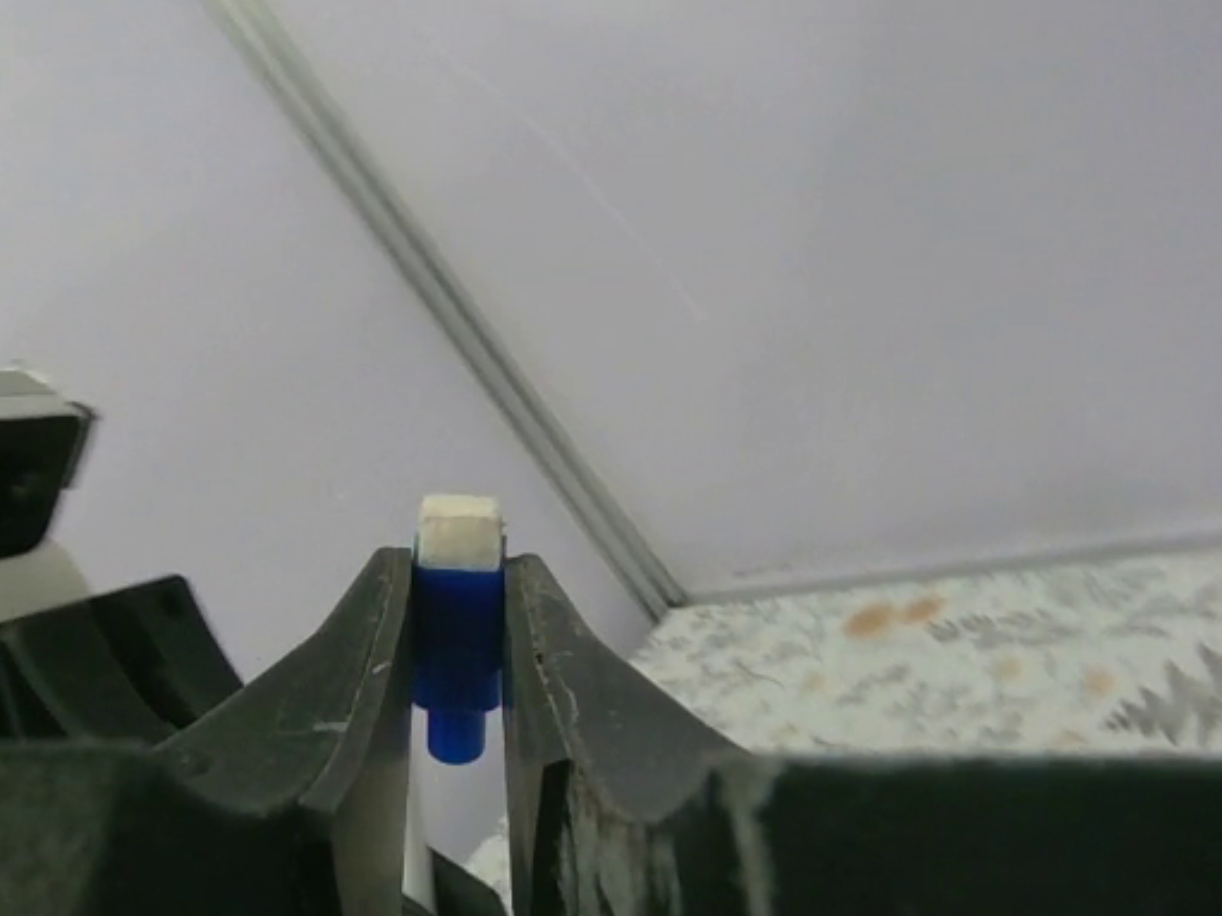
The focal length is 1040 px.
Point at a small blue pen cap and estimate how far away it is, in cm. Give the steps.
Location: (457, 548)
Endpoints: (457, 496), (457, 764)
Apparent size = 764 - 496 = 268 px
Physical size ≈ 3.9 cm
Depth = focal length × physical size / apparent size = 1040 × 3.9 / 268 = 15.1 cm
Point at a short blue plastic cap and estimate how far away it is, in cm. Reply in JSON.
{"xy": [457, 728], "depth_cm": 15.0}
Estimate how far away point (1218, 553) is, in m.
0.574
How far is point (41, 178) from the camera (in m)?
0.788
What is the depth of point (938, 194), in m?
0.601
